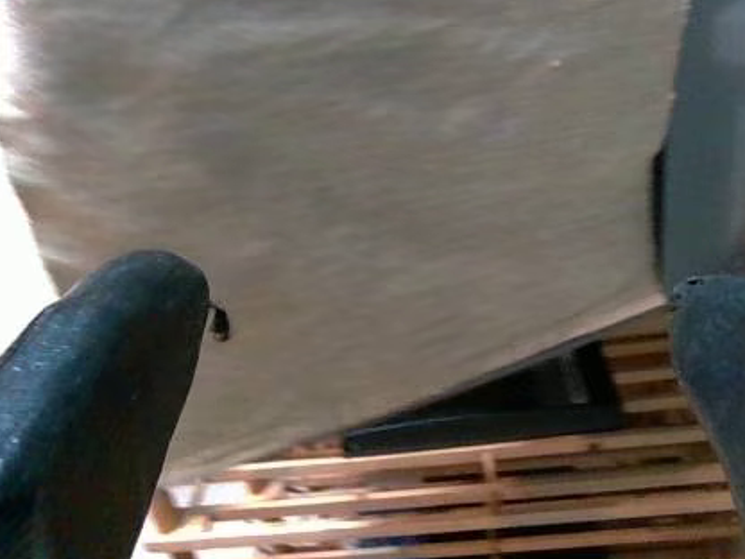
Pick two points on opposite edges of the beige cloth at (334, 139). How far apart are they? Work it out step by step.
Actual size ≈ 29.7 cm
Edge pixels: (2, 139), (661, 139)
Apparent size = 661 - 2 = 659 px
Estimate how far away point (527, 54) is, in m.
0.313
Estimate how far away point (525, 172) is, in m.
0.337
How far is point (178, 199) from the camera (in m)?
0.310
